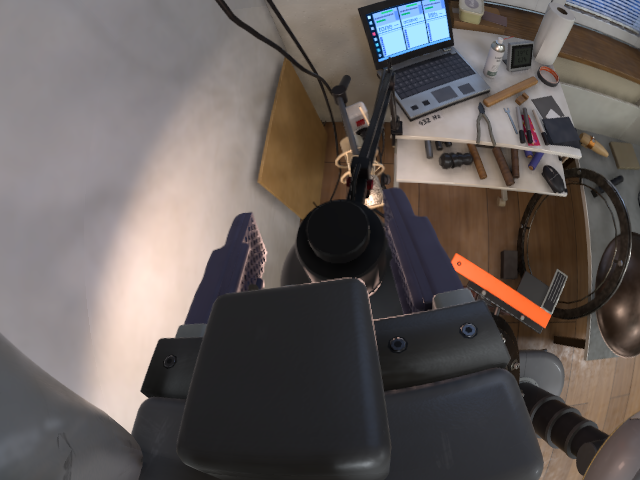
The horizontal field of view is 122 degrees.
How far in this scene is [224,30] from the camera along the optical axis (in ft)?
2.23

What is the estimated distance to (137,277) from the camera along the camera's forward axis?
50.4 centimetres

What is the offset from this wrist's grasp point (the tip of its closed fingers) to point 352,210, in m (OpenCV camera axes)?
(0.021, -0.010, 0.041)

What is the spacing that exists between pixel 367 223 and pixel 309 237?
3.9 cm

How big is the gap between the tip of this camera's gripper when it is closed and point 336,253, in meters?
0.04

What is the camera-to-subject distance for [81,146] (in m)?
0.35

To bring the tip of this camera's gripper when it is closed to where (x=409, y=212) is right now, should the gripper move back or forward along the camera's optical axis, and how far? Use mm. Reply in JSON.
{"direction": "back", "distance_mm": 32}

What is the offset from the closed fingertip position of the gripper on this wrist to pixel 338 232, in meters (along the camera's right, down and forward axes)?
(0.011, 0.004, 0.035)

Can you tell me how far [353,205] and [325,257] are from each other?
0.04m

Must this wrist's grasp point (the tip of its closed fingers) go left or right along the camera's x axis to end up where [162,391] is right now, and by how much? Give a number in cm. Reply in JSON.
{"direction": "left", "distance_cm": 4.2}

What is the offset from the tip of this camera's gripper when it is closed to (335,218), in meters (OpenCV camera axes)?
(0.010, -0.005, 0.040)

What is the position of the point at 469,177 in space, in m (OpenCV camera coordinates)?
(0.450, -0.188, 0.816)

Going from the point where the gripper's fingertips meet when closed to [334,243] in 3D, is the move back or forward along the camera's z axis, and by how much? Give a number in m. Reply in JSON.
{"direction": "forward", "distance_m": 0.033}

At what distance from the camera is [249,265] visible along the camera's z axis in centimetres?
13.5

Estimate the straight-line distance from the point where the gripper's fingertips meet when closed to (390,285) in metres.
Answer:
0.12

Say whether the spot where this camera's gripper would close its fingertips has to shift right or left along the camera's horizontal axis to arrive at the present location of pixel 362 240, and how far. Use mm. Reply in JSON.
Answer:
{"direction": "right", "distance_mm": 26}

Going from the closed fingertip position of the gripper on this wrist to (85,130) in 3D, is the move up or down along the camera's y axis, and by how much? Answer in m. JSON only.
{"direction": "up", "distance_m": 0.164}

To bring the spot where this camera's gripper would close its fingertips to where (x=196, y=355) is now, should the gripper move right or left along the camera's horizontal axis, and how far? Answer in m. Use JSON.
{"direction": "left", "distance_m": 0.034}

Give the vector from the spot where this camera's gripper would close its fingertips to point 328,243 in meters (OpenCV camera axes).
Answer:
(0.005, 0.011, 0.033)

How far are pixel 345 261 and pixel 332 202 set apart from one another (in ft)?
0.14
